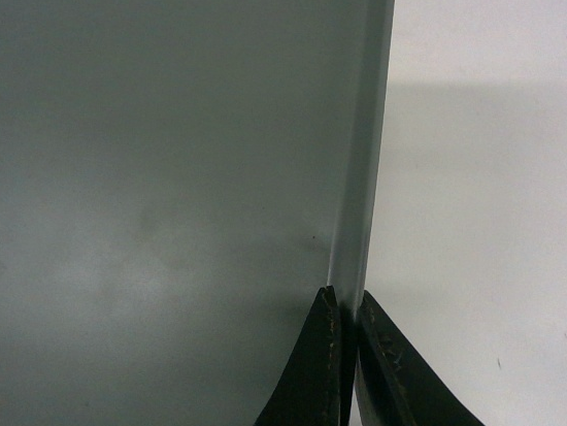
How far does the spot at pixel x=191, y=246 sit from the spot at pixel x=313, y=307?
a. 1.7in b. 0.8in
Answer: a
How far from the spot at pixel x=441, y=358 is the spot at pixel x=336, y=392?
a. 6.4in b. 11.7in
Answer: a
In this image, which is closer: the spot at pixel x=336, y=392 or the spot at pixel x=95, y=348?
a. the spot at pixel x=336, y=392 b. the spot at pixel x=95, y=348
Answer: a
how far away is the spot at pixel x=318, y=320 from the camera in this shot
a. 5.3in b. 3.3in
Answer: b
Tell me how far into the scene the spot at pixel x=313, y=307 sits, measured from the camera.
a. 3.5in b. 6.3in
Answer: a
Does the gap between the lens and the spot at pixel x=260, y=35 exceed 2.2in?
a. No b. Yes
Answer: b
Checking: how far is the spot at pixel x=441, y=358 from my camera right now?
a. 30.1in b. 15.7in c. 8.2in
Answer: c
Tell me how far it is between the spot at pixel x=260, y=35 and the spot at pixel x=318, y=320.
a. 5.6in b. 2.4in c. 8.6in d. 3.6in
Answer: d
